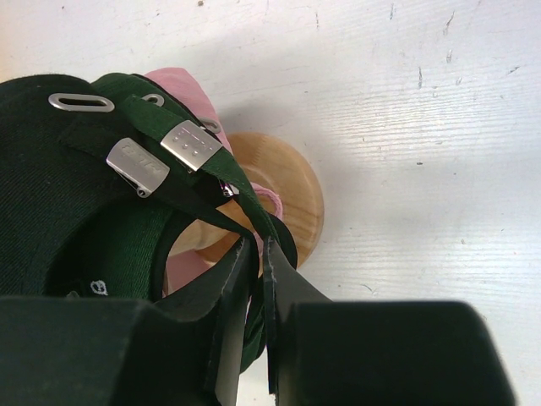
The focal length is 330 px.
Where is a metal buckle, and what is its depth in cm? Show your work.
Location: (141, 169)
Edges: (116, 144), (158, 186)
Apparent span = sqrt((158 - 116)**2 + (186 - 144)**2) = 59 px
Real span ~ 2.2 cm
Distance from the camera = focal length * real span / apparent span = 330 * 2.2 / 59 = 12.3 cm
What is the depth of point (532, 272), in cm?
25.6
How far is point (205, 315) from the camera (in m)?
0.061
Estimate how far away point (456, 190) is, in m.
0.268
